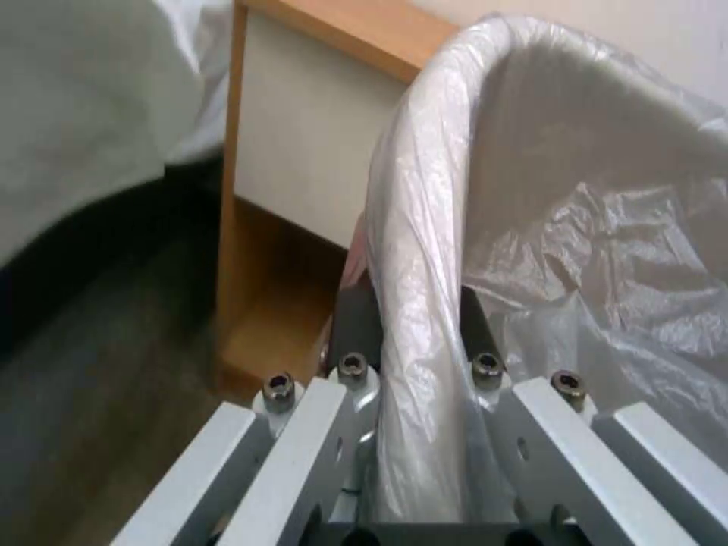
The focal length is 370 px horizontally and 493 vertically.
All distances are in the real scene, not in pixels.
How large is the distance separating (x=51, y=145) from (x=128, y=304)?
468 mm

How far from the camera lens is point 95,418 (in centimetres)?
49.5

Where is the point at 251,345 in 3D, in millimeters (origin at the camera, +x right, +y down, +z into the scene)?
(-172, 84, 570)

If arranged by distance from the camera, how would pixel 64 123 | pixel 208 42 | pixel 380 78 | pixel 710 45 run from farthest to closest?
pixel 710 45 → pixel 208 42 → pixel 380 78 → pixel 64 123

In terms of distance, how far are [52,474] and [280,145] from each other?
0.41m

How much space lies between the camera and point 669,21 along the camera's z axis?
52.4cm

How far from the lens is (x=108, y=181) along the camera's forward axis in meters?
0.26

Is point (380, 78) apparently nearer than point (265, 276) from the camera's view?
Yes

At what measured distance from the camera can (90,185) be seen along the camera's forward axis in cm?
25.3

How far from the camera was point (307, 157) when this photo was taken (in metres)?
0.37

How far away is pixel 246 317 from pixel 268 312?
5.1 centimetres

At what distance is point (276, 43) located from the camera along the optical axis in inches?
13.05

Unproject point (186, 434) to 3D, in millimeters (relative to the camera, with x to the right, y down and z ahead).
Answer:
(-250, 171, 519)

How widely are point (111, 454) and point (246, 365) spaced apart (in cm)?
18.4

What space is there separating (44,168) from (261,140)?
0.19m

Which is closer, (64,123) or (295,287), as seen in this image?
(64,123)

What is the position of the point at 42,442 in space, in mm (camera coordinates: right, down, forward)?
(-402, 160, 460)

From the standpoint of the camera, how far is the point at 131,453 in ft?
1.58

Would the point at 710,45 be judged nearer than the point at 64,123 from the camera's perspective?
No

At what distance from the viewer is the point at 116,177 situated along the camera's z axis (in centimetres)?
26.4

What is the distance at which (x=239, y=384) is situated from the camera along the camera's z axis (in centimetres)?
55.5

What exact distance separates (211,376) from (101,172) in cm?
37.5

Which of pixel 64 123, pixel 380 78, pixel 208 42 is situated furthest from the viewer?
pixel 208 42
